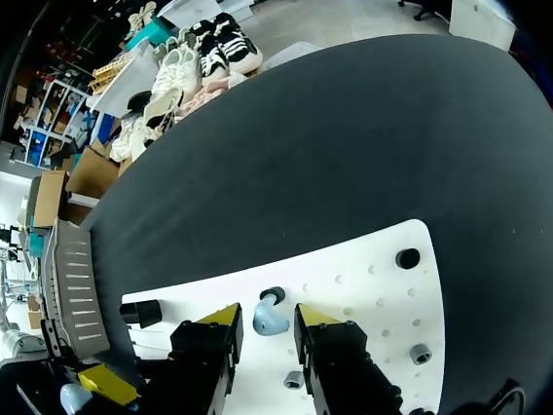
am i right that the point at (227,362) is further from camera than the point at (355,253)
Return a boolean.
false
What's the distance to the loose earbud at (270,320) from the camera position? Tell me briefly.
Depth: 8cm.
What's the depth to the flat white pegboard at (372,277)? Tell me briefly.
Roughly 10cm.
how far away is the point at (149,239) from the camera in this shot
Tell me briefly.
I'd estimate 18cm.
